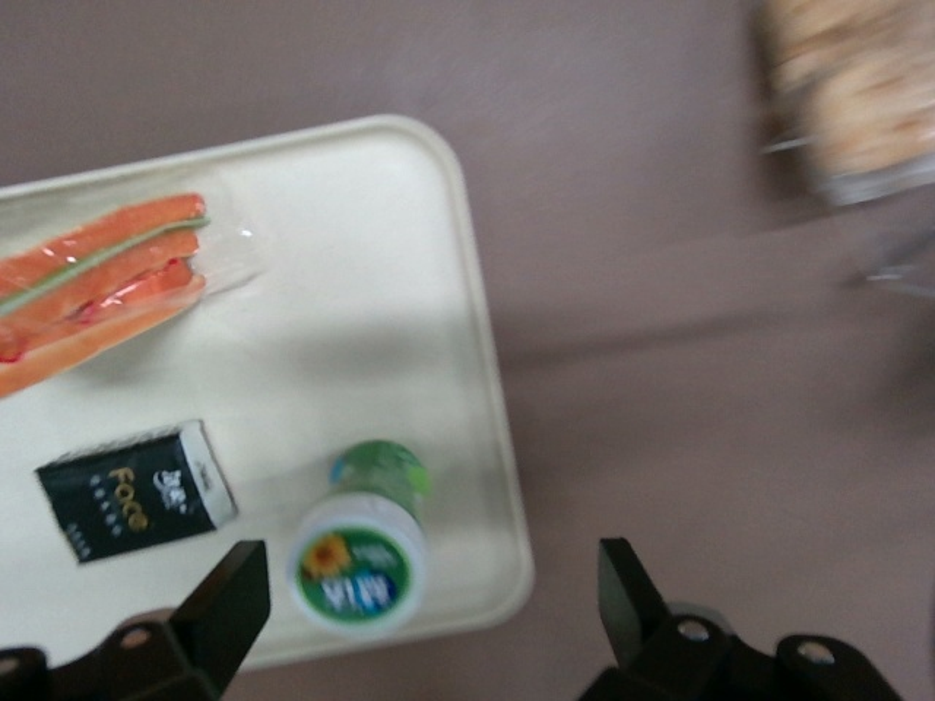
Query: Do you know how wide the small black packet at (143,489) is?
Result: The small black packet at (143,489): about 0.053 metres.
